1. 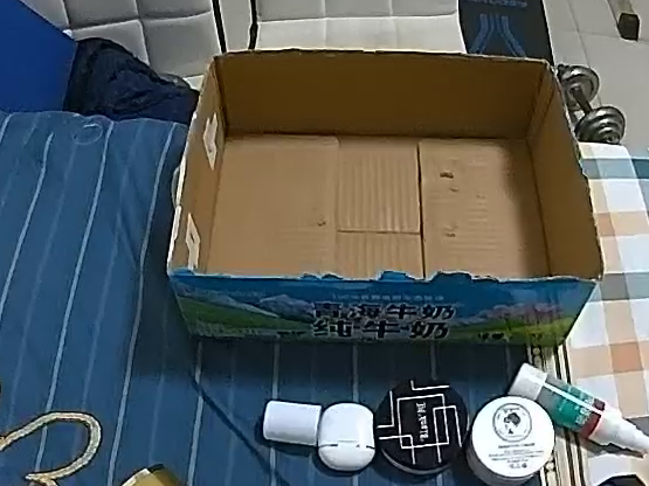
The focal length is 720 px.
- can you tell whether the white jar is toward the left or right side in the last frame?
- right
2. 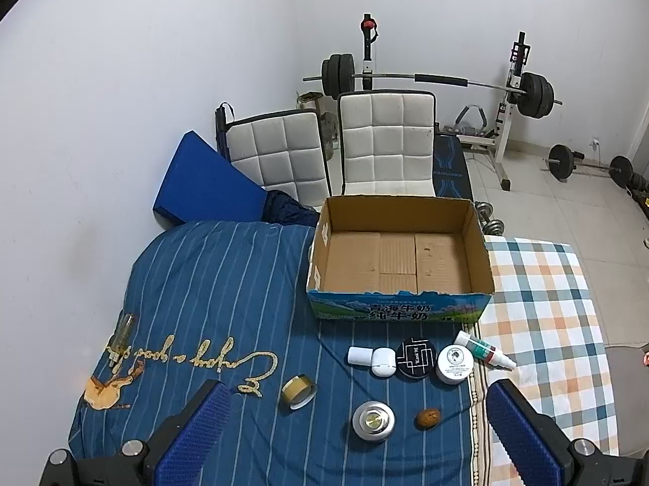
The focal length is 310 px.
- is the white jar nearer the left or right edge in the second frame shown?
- right
